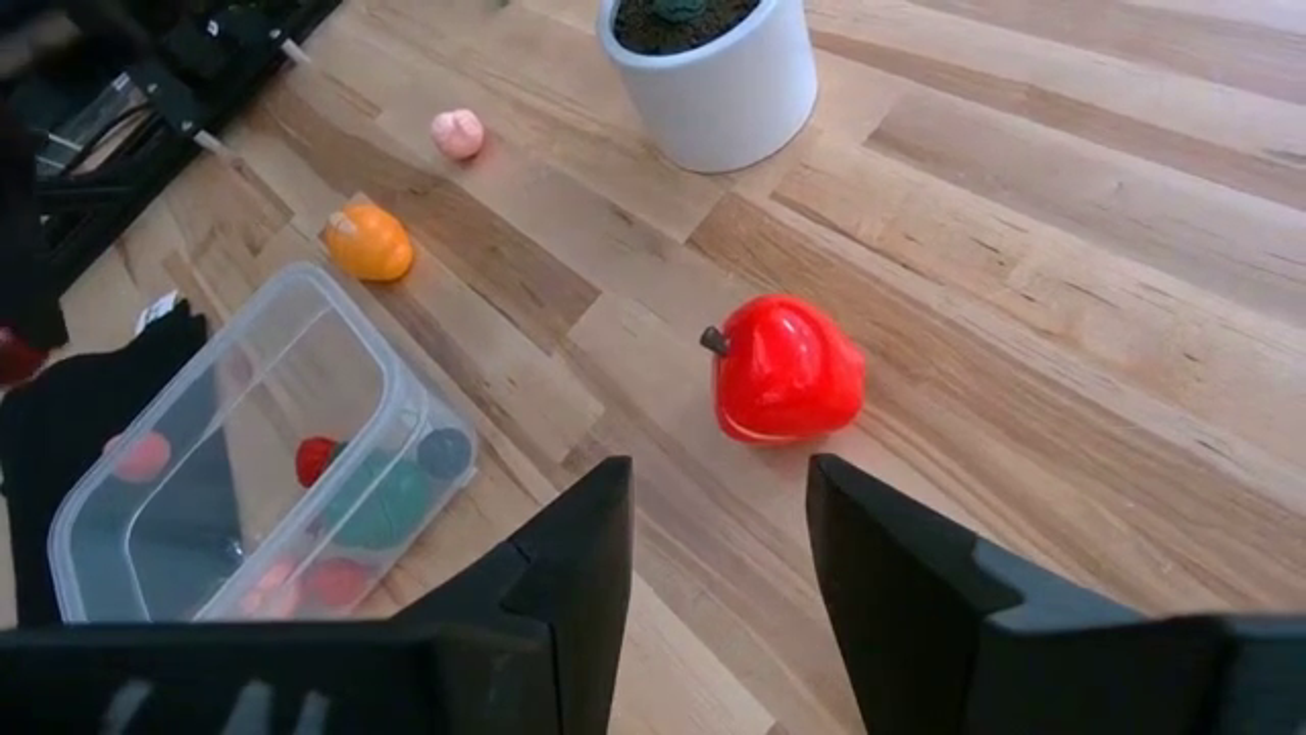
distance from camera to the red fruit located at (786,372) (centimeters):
24
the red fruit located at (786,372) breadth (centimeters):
6
